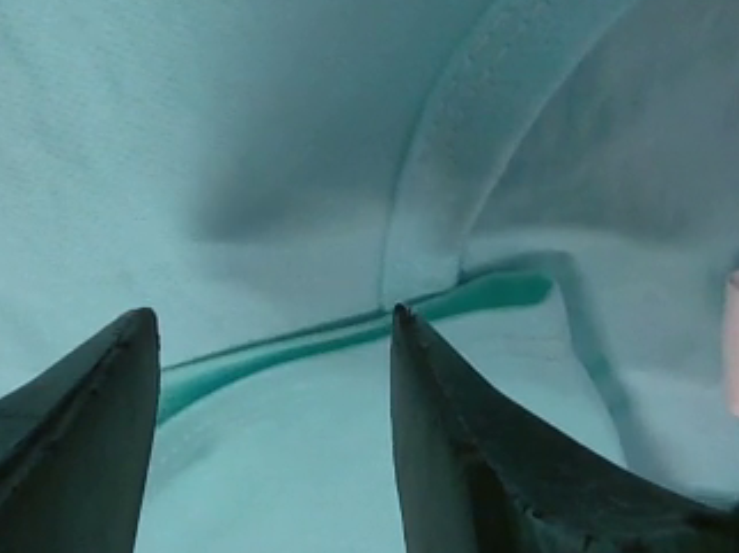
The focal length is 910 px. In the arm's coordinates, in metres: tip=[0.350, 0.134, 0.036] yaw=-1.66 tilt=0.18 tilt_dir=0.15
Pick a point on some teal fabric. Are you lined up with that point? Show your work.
Teal fabric: at (1, 12)
Spot straight below the gripper: (280, 241)
Offset right in the image ~ -0.042 m
Offset up in the image ~ 0.046 m
Image right, in the arm's axes = (cos(yaw), sin(yaw)) = (cos(-1.66), sin(-1.66)) = (-0.089, -0.996)
Image up, in the arm's axes = (-sin(yaw), cos(yaw)) = (0.996, -0.089)
Move = offset right * image right + offset up * image up = -0.042 * (-0.089, -0.996) + 0.046 * (0.996, -0.089) = (0.050, 0.038) m
Target = tip + move = (0.350, 0.134) + (0.050, 0.038) = (0.400, 0.172) m
Length of the move = sqrt(0.050**2 + 0.038**2) = 0.063 m
Lined up (within 0.02 m)? 0.063 >= 0.02, so no
